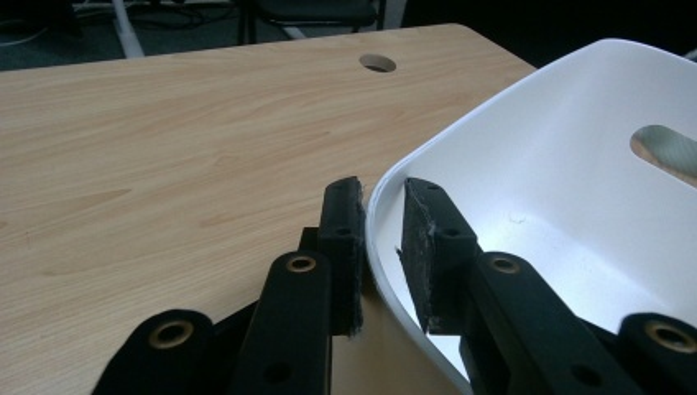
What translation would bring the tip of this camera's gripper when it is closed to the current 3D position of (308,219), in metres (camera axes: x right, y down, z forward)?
(-0.040, 0.009, 0.156)

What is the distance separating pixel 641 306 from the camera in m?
0.238

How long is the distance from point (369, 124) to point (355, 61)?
138 millimetres

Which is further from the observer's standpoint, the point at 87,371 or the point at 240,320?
the point at 87,371

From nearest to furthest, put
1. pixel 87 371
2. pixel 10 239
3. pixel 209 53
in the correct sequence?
1. pixel 87 371
2. pixel 10 239
3. pixel 209 53

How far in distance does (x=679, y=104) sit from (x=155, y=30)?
1.978 meters

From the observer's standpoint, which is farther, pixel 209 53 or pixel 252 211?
pixel 209 53

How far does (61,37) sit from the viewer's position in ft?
4.918

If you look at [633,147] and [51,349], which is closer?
[51,349]

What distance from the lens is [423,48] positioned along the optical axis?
0.525 meters

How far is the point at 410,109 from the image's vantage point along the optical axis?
402 millimetres

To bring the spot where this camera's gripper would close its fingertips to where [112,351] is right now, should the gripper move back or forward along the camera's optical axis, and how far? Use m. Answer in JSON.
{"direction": "forward", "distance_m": 0.074}

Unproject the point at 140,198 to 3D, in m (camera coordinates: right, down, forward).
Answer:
(-0.151, 0.000, 0.258)

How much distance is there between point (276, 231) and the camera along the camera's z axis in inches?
10.16

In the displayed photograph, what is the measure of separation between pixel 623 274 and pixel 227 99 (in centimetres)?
37.0

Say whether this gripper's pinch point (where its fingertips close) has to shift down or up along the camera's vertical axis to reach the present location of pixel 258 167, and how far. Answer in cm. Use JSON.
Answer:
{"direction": "up", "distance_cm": 3.3}

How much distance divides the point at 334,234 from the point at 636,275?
0.901 ft

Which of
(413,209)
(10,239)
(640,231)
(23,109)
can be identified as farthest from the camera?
(23,109)

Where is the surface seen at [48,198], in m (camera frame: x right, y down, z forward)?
(-0.209, 0.000, 0.246)

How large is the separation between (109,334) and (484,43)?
0.618m

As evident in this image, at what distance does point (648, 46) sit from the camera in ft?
0.711

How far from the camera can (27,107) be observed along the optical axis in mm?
305

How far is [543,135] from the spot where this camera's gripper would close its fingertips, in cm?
18.2

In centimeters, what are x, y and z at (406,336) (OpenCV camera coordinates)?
(1.3, 3.1, 8.0)

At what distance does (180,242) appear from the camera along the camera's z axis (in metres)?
0.239

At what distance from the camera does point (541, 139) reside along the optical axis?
0.790 feet

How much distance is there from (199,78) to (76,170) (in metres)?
0.161
